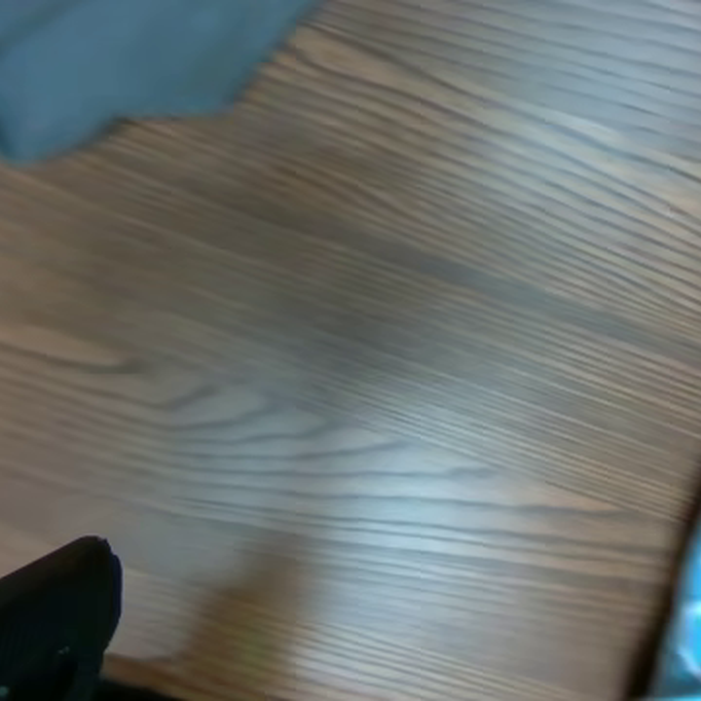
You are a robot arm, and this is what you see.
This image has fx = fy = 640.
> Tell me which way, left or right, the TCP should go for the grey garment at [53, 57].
Left
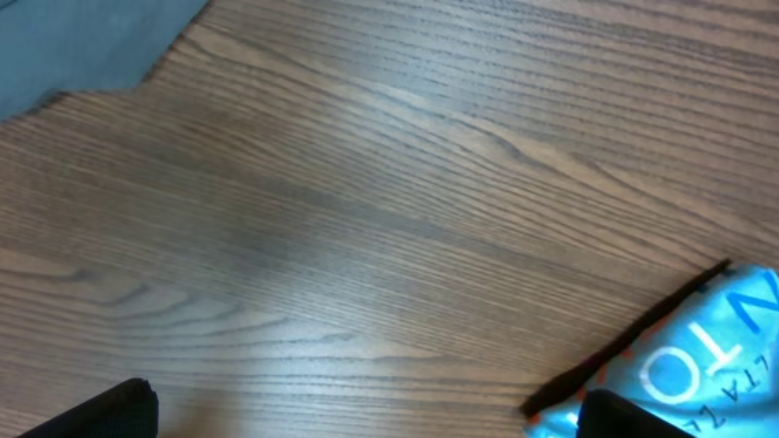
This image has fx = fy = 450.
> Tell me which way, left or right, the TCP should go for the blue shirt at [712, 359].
Right
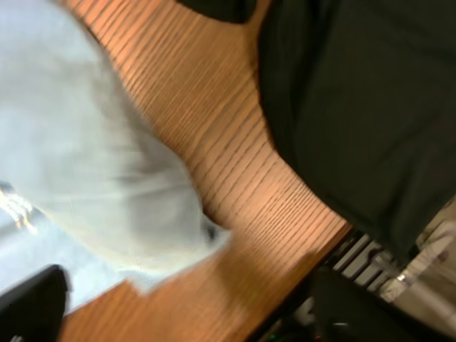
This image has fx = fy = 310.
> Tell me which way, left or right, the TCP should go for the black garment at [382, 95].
Right
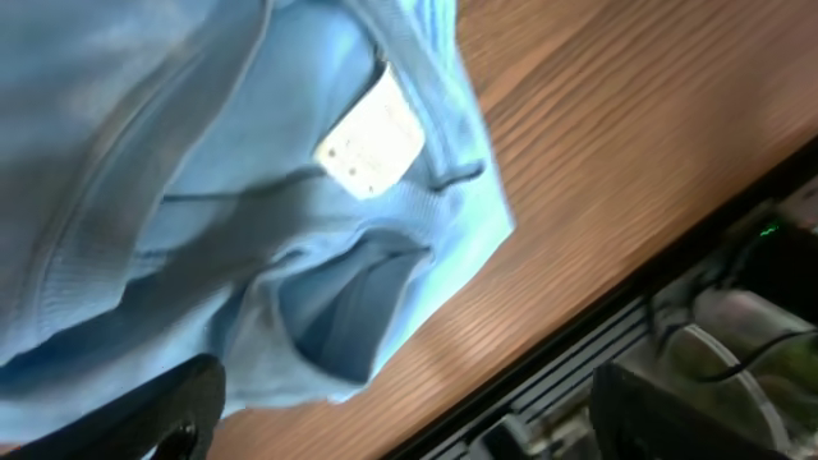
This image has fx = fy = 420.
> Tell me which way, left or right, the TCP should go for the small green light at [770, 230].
Right
